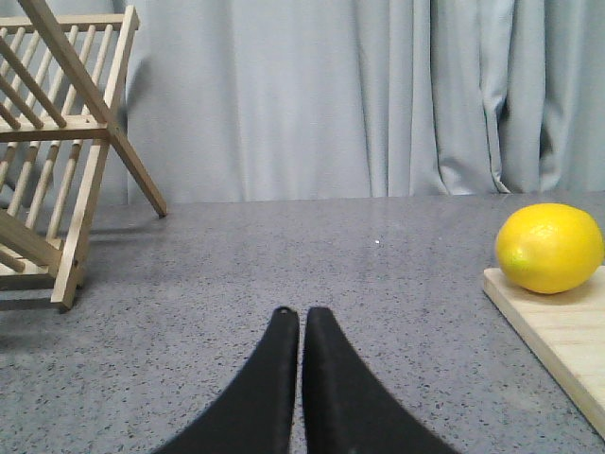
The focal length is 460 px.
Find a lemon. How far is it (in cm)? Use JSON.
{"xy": [549, 243], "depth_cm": 31.8}
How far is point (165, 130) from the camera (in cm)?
68.2
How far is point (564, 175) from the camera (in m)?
0.700
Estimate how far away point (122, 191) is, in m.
0.708
